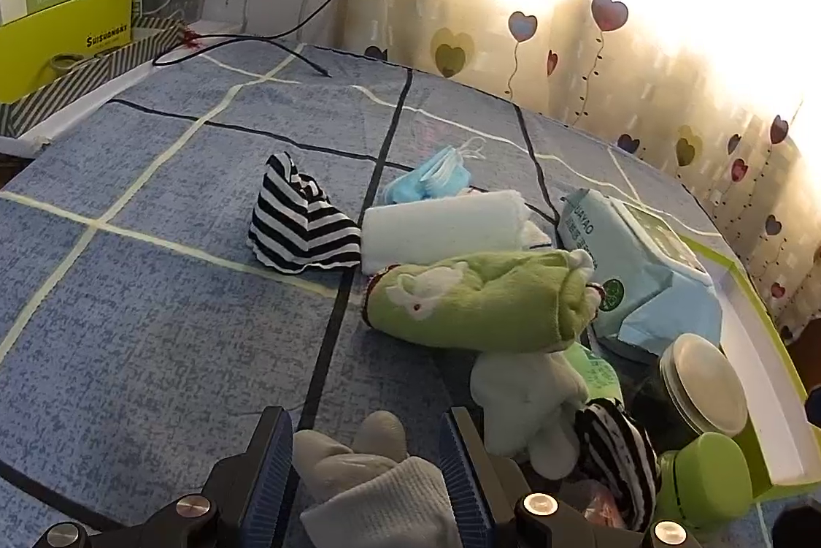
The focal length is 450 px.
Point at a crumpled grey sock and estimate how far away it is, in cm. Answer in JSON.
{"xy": [385, 516], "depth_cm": 13.9}
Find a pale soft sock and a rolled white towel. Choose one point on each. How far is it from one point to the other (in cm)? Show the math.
Pale soft sock: pixel (524, 408), depth: about 18.2 cm
Rolled white towel: pixel (444, 231), depth: about 26.0 cm
Difference in the image plane: about 9.0 cm
Depth difference = 26.0 - 18.2 = 7.8 cm
Distance = sqrt(difference in the image plane^2 + depth difference^2) = sqrt(9.0^2 + 7.8^2) = 11.9 cm
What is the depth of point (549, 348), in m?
0.164
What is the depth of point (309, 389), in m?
0.210
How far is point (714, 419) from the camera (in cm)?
17.8
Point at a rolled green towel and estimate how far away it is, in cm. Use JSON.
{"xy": [474, 300], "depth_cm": 18.9}
